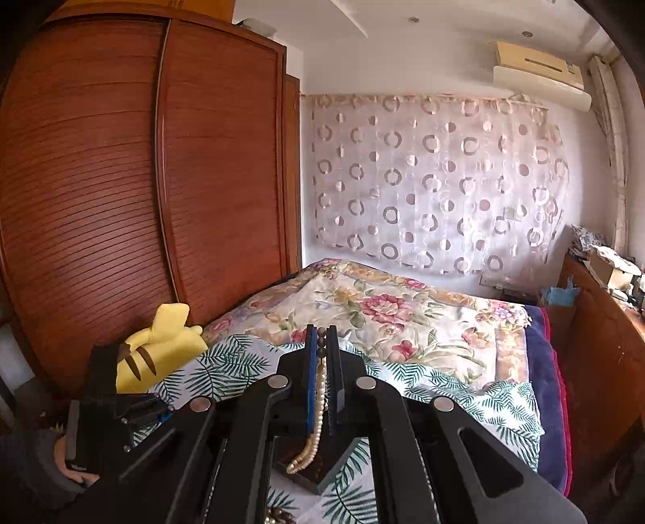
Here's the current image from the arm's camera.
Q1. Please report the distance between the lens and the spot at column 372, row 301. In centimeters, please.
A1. approx. 124.9 centimeters

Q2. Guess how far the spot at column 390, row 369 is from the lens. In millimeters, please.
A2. approx. 736 millimeters

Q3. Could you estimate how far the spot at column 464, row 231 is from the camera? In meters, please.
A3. approx. 1.739 meters

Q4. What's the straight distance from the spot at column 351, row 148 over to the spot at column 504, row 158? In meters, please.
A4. approx. 1.302 meters

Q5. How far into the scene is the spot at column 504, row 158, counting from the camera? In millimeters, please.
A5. approx. 1349 millimeters

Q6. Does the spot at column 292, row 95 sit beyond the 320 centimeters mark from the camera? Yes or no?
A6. no

